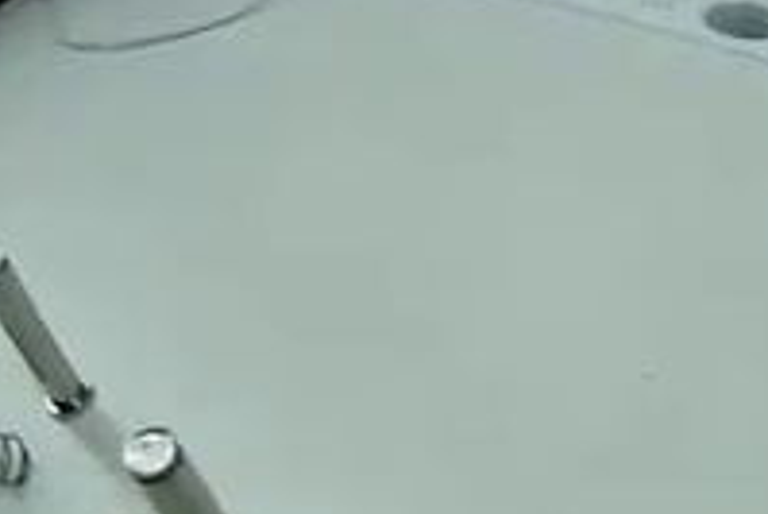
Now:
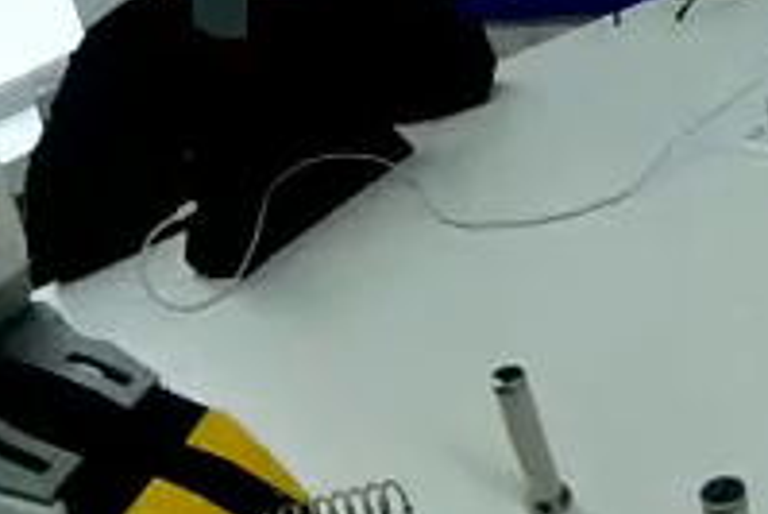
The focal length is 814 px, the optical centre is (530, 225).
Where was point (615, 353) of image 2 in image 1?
[178, 210]
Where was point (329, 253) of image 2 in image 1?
out of view
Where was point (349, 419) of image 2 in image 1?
out of view
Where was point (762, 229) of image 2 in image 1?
[382, 60]
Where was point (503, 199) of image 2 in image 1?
[126, 15]
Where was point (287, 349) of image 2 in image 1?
out of view
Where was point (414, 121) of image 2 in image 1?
out of view
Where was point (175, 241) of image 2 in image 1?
out of view
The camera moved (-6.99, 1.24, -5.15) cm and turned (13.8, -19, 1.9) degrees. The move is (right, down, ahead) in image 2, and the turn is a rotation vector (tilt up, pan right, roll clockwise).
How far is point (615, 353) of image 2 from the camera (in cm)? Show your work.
Same point in image 1: (178, 210)
Lens distortion: too large to triangulate
Depth ≈ 35.9 cm
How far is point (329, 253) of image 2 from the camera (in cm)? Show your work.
Same point in image 1: out of view, so can't triangulate
Depth ≈ 56.5 cm
